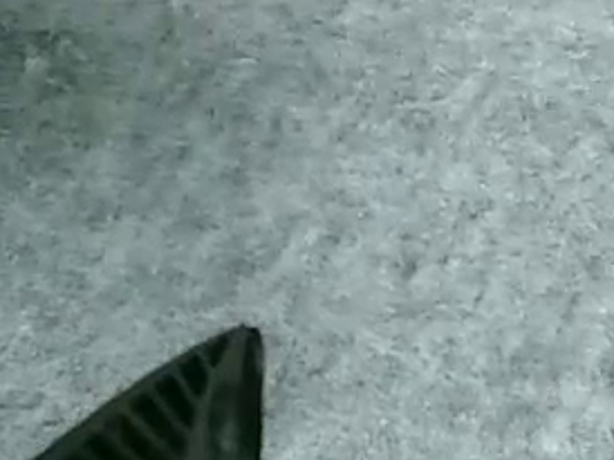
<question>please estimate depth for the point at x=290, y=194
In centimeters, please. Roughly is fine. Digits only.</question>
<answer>28</answer>
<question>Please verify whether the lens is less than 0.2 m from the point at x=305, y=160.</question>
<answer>no</answer>
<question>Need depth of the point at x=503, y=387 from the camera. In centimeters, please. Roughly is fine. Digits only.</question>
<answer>28</answer>
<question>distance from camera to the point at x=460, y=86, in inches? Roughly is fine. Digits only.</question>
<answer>11</answer>
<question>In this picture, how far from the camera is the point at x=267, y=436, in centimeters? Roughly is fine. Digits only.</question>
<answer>27</answer>
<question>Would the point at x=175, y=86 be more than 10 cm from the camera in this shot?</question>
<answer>yes</answer>
